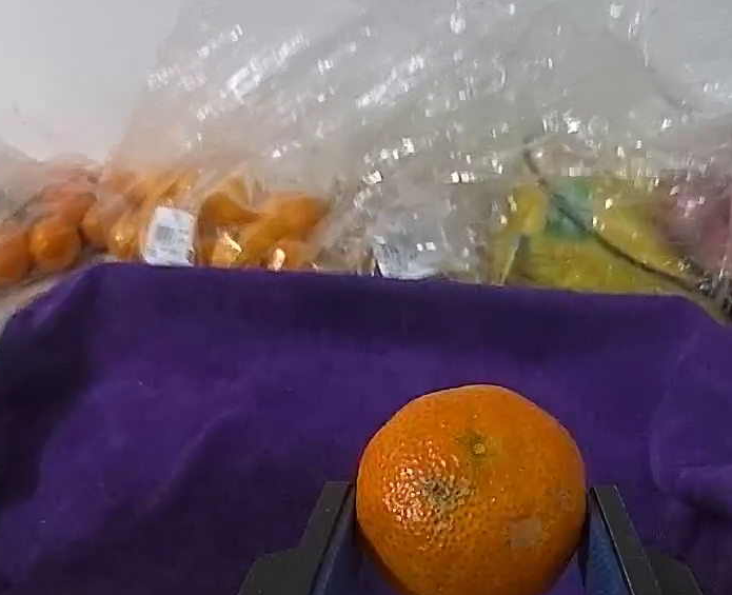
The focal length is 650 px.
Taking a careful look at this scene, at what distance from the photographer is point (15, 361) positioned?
30.2 cm

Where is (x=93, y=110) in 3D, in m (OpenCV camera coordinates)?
(-0.222, -0.150, 0.475)

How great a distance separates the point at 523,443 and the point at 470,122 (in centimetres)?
25.7

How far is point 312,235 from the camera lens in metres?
0.375

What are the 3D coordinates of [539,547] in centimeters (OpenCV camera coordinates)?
(2.8, 4.2, 10.0)

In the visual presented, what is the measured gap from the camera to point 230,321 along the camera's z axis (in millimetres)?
335

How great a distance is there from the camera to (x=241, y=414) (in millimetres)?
295

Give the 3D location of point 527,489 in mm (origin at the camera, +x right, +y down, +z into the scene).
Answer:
(26, 32, 102)

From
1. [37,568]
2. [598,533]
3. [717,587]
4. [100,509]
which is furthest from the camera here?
[100,509]

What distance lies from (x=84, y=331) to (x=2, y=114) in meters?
0.293

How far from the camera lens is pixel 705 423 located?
0.706ft

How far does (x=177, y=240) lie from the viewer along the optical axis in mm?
389

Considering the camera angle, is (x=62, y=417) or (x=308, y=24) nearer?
(x=62, y=417)

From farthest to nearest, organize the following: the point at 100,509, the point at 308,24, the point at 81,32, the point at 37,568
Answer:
the point at 81,32, the point at 308,24, the point at 100,509, the point at 37,568

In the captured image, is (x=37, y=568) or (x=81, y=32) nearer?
(x=37, y=568)

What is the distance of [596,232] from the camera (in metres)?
0.304

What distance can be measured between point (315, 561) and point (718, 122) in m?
0.242

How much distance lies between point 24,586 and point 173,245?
222 millimetres

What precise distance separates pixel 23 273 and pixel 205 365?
0.706 feet

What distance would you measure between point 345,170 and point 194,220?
98 mm

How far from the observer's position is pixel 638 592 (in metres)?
0.075

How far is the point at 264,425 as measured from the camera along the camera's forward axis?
28.8 centimetres

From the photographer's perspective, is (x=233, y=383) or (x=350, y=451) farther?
(x=233, y=383)
